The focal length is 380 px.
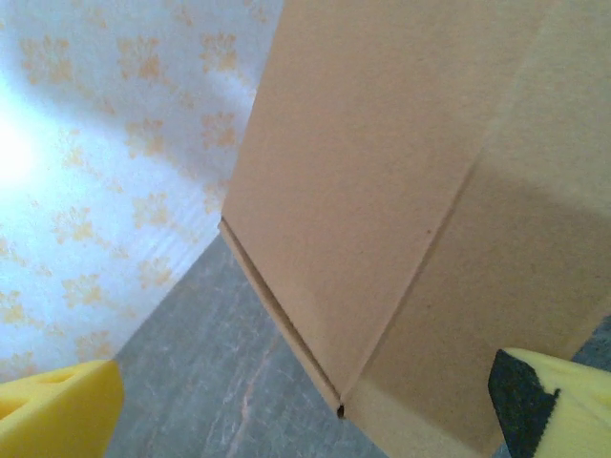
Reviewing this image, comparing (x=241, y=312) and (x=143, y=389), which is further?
(x=143, y=389)

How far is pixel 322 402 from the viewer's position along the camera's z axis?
281mm

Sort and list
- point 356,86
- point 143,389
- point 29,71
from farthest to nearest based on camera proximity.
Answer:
point 143,389 → point 29,71 → point 356,86

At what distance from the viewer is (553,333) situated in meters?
0.09

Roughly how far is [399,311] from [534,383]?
0.04m

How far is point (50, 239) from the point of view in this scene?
47.0 cm

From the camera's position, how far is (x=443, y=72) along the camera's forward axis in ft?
0.36

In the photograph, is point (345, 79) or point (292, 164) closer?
point (345, 79)

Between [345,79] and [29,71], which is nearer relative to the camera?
[345,79]

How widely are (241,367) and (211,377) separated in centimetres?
4.4

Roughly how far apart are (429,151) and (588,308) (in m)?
0.06

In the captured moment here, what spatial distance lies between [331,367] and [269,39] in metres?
0.47

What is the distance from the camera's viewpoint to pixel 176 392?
408mm

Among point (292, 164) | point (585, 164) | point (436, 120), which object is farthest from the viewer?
point (292, 164)

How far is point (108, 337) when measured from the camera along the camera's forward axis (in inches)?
21.57

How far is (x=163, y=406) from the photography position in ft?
1.34

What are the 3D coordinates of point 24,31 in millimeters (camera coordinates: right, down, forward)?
(-288, -206, 389)

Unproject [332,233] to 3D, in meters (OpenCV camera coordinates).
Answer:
(0.012, 0.001, 0.141)

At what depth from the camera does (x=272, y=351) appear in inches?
13.59

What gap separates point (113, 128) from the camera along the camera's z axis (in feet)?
1.49

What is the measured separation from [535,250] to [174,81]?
47.1cm

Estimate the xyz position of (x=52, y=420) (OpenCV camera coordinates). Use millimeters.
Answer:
(-46, 35, 68)

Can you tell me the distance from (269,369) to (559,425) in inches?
11.54
